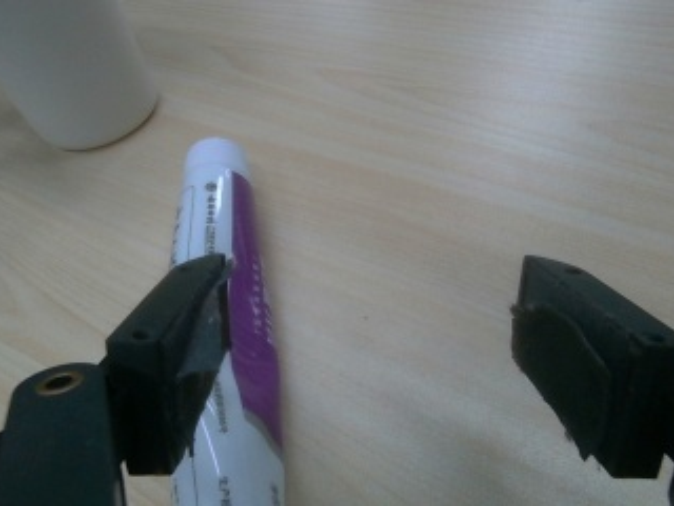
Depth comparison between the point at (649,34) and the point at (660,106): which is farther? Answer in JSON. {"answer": "point at (649,34)"}
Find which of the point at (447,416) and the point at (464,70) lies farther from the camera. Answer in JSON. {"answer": "point at (464,70)"}
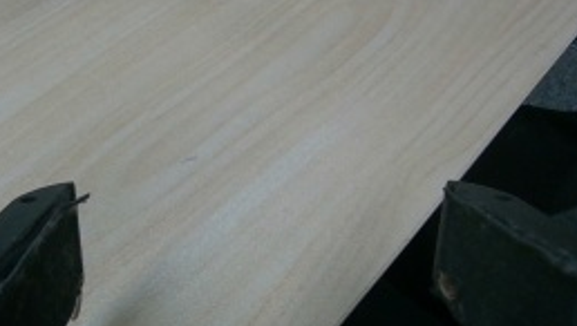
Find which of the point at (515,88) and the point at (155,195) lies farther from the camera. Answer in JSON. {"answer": "point at (515,88)"}
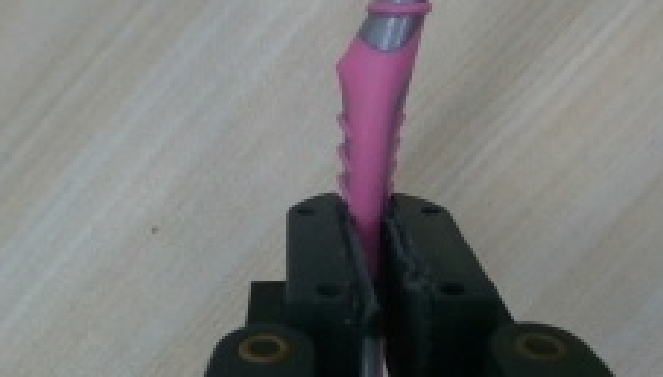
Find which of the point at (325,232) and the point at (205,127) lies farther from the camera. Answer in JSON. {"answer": "point at (205,127)"}
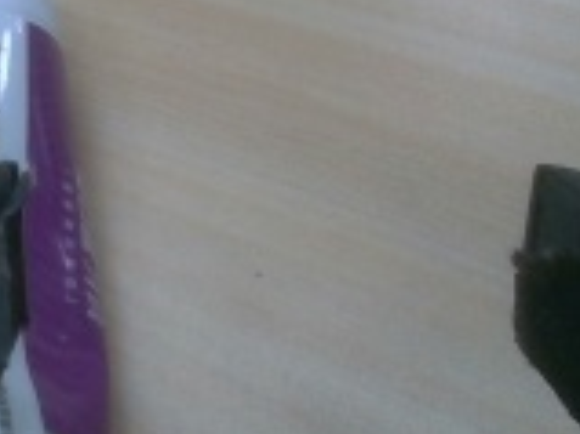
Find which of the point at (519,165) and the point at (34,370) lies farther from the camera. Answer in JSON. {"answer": "point at (519,165)"}
